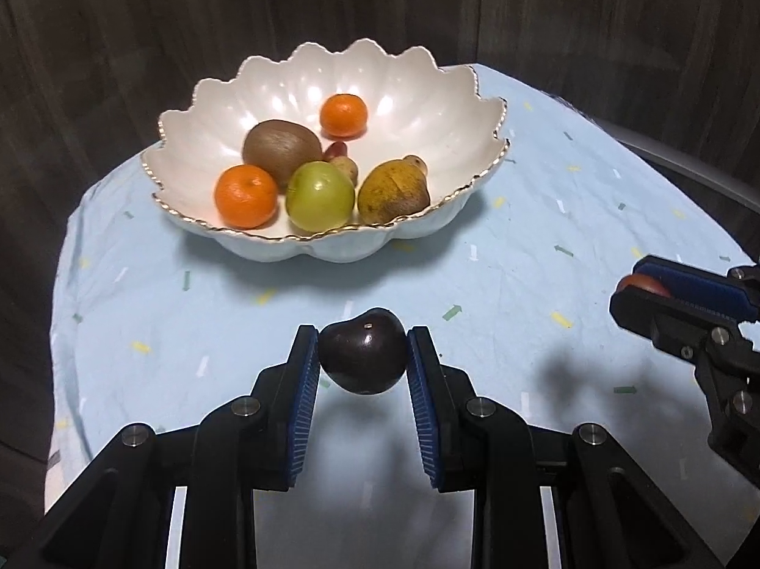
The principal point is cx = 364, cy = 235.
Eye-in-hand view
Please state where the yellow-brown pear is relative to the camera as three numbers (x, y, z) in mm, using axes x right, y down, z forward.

(19, -30, 224)

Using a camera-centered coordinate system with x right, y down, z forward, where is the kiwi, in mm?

(-59, -71, 265)

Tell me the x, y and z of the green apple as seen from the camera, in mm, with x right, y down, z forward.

(-27, -29, 235)

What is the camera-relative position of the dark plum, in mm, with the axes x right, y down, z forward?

(1, 36, 110)

